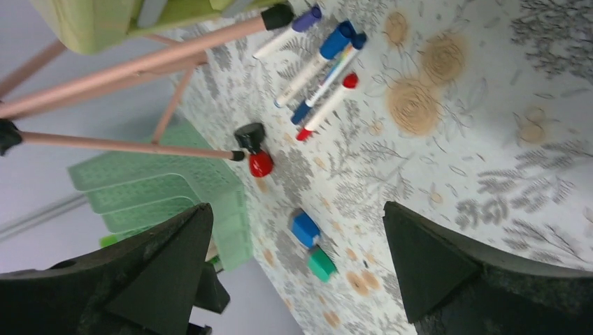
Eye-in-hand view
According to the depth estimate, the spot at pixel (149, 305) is 88 millimeters from the camera.
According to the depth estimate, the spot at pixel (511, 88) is 168 millimeters from the camera.
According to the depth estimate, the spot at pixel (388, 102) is 240 millimeters from the camera.
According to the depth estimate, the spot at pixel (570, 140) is 157 millimeters from the camera.
